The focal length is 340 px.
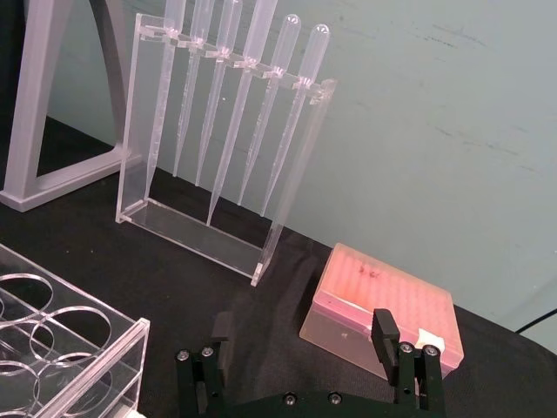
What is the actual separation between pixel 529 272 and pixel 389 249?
265 mm

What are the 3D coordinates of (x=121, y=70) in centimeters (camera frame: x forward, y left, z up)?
(35.7, 16.4, 14.7)

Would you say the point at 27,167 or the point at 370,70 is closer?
the point at 27,167

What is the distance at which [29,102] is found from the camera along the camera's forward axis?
0.281 metres

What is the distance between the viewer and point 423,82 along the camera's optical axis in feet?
1.858

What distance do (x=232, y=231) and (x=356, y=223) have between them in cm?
40.1

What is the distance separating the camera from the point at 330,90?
0.262 m

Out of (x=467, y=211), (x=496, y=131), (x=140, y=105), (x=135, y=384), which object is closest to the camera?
(x=135, y=384)

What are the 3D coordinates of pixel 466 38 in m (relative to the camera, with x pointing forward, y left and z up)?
(0.524, -0.292, 0.264)

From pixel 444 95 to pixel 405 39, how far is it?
112 mm

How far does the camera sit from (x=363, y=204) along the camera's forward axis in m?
0.696

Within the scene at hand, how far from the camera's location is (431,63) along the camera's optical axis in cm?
55.2

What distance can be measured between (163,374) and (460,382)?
24.9 centimetres

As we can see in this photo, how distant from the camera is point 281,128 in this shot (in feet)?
2.245

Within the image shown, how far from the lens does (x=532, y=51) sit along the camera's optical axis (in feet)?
1.664

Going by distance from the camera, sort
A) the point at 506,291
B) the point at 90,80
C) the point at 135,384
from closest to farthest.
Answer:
the point at 135,384
the point at 506,291
the point at 90,80

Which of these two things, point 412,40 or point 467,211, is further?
point 467,211

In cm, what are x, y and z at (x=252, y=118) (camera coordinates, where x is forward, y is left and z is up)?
(69.6, 5.1, 18.5)

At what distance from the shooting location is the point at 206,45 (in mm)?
263

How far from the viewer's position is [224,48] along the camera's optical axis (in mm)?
262

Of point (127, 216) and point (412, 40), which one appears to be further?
point (412, 40)

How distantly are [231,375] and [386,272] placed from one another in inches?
6.09

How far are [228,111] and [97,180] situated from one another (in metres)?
0.375
